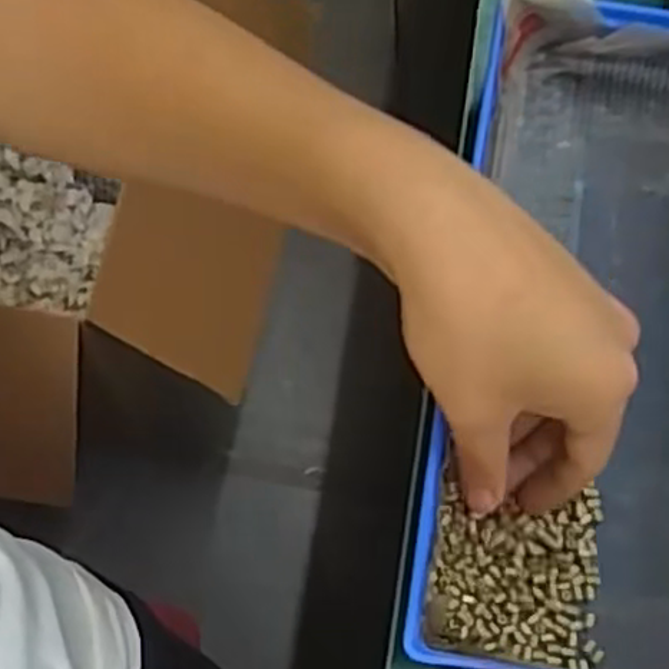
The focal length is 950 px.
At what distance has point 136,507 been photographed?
1215 mm

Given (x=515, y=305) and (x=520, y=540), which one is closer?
(x=515, y=305)

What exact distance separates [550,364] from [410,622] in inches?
4.42

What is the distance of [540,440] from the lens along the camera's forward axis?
15.83 inches

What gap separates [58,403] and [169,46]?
596mm

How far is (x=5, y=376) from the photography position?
2.880 ft

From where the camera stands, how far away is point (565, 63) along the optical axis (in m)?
0.502

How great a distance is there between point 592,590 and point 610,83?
26.0 cm

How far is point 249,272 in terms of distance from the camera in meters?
0.968

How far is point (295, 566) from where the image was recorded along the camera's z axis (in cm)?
118.4

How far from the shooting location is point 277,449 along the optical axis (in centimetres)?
122.5

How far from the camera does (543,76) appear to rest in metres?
0.503

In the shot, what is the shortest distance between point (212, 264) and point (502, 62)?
1.720ft

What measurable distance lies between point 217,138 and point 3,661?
0.949 ft

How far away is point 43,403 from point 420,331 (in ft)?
2.052

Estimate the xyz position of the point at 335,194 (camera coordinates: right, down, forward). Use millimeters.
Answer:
(0, -48, 344)

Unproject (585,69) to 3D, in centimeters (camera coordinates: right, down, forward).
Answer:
(12.6, -13.1, 50.3)

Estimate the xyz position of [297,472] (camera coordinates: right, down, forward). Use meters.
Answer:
(-0.048, 0.180, 1.218)

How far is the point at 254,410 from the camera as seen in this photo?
1.234 meters
